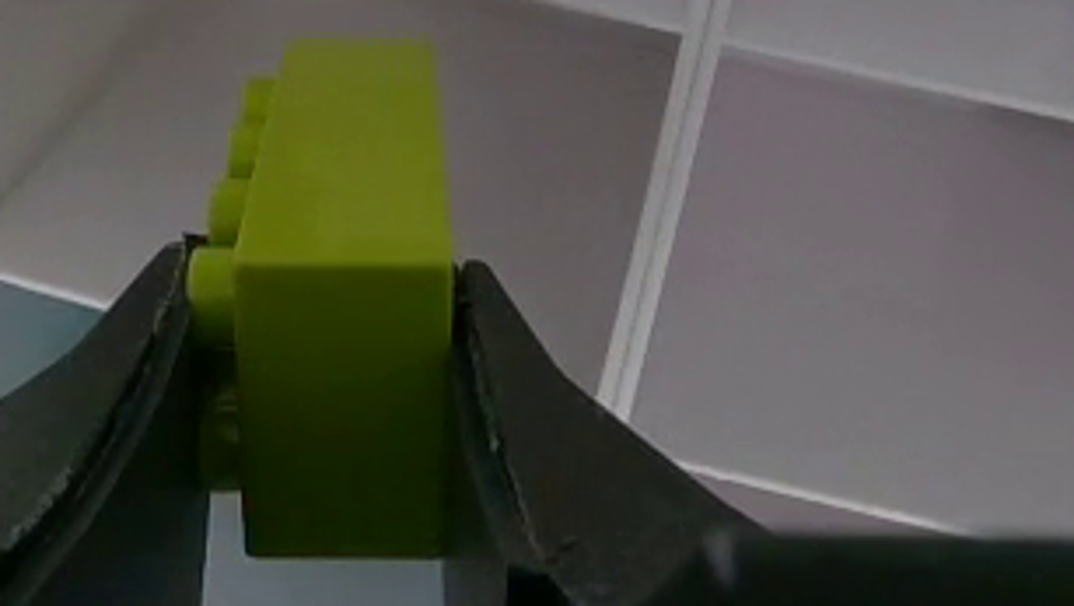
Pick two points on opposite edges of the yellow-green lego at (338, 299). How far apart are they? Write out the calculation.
True span ≈ 2.4 cm
Endpoints: (190, 299), (453, 299)
Apparent span = 453 − 190 = 263 px
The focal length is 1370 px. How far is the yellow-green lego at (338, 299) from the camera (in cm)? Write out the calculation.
Distance = focal length × true span / apparent span = 1370 × 2.4 / 263 = 12.5 cm
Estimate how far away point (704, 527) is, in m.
0.081
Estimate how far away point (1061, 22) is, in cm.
18.5
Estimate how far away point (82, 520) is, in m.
0.080
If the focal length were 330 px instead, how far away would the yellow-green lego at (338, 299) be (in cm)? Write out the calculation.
Distance = focal length × true span / apparent span = 330 × 2.4 / 263 = 3.0 cm
